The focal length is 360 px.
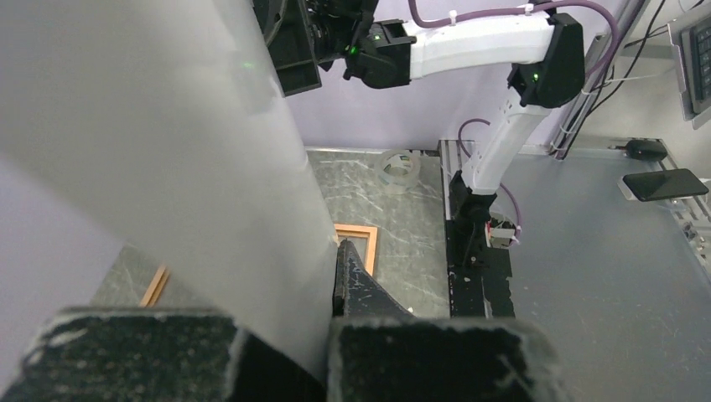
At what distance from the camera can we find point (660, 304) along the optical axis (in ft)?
2.199

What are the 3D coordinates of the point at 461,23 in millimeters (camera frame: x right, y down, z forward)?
(131, -222, 441)

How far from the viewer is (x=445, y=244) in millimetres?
773

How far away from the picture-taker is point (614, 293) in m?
0.686

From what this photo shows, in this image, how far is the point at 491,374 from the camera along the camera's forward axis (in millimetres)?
31

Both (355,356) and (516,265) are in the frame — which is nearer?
(355,356)

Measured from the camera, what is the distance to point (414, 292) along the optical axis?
2.314 ft

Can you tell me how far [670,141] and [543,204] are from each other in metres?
0.443

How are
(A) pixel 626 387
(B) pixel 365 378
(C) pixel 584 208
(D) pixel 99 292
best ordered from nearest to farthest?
1. (B) pixel 365 378
2. (A) pixel 626 387
3. (D) pixel 99 292
4. (C) pixel 584 208

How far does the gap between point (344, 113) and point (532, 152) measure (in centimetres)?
50.5

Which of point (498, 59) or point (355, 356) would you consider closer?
point (355, 356)

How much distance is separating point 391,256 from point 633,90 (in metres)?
0.733

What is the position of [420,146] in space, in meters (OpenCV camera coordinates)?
(0.185, -0.158, 1.016)

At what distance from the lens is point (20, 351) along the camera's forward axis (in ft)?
1.921

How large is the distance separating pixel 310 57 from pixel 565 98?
372 mm

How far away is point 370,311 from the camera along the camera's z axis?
0.078 metres

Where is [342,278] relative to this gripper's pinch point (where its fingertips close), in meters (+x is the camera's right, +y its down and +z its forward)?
(0.003, 0.003, -0.050)

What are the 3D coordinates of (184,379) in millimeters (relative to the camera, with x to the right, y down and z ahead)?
(-14, 15, 30)

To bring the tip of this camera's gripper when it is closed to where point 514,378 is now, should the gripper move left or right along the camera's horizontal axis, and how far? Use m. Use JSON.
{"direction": "right", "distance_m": 0.020}

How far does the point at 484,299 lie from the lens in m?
0.685

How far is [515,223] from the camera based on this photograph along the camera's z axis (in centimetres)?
80.2

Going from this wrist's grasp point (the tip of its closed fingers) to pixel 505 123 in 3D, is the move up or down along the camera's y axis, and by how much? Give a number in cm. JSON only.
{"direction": "up", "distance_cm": 14.1}

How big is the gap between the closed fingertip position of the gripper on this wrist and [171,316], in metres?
0.116

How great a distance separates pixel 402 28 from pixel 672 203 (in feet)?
2.621

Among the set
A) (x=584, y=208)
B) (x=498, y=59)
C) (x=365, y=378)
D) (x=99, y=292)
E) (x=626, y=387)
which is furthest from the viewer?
(x=584, y=208)

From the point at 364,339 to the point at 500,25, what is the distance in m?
0.496
